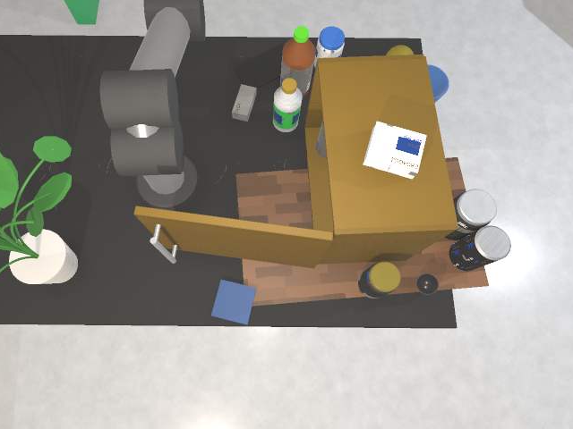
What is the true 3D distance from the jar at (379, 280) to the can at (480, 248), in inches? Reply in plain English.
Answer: Roughly 7.6 inches in a straight line.
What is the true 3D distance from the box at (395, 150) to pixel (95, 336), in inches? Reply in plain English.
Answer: Roughly 57.6 inches in a straight line.
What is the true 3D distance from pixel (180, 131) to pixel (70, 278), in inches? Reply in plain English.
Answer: Roughly 15.2 inches in a straight line.
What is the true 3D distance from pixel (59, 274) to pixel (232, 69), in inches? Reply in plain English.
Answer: Roughly 24.0 inches in a straight line.
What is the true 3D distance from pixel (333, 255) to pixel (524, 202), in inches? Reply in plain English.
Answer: Roughly 57.8 inches in a straight line.
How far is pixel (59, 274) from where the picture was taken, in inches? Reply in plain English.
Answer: Its depth is about 30.9 inches.
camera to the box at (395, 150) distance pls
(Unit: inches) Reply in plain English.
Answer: 26.8 inches, roughly.
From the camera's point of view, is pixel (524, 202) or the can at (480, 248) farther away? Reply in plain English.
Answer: Pixel (524, 202) is deeper.
